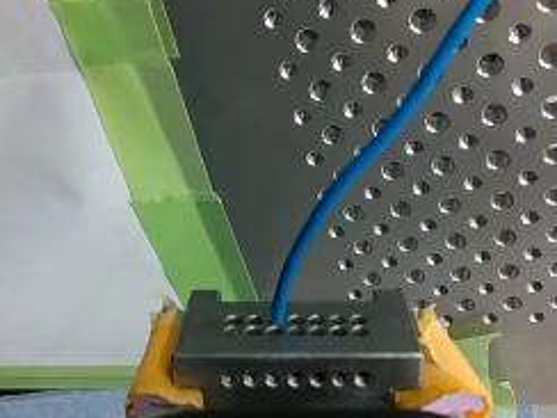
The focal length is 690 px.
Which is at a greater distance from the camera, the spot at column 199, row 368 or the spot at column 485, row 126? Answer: the spot at column 485, row 126
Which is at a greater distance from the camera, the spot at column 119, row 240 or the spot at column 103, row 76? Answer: the spot at column 119, row 240
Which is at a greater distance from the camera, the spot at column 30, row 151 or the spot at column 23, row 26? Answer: the spot at column 30, row 151
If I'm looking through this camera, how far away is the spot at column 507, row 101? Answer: 24.9 cm
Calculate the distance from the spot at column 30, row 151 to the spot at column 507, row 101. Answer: 20.6 cm
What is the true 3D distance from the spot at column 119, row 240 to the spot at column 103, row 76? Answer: 9.4 cm
